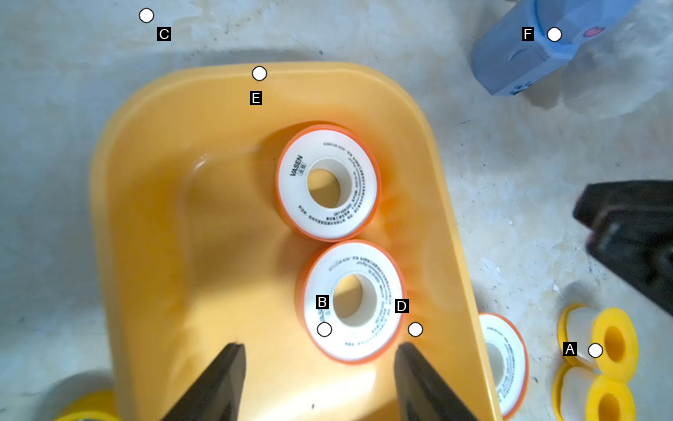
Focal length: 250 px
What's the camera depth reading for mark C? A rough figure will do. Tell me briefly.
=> That's 17 centimeters.
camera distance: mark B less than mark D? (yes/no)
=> yes
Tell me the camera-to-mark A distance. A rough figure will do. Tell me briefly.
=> Estimated at 22 centimeters.
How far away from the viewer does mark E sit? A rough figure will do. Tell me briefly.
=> Around 12 centimeters.
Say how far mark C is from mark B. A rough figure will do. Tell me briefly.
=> Estimated: 23 centimeters.
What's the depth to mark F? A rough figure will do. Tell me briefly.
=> Depth: 20 centimeters.
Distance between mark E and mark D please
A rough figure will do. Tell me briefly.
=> Approximately 17 centimeters.
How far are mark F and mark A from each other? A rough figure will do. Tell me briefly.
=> roughly 24 centimeters
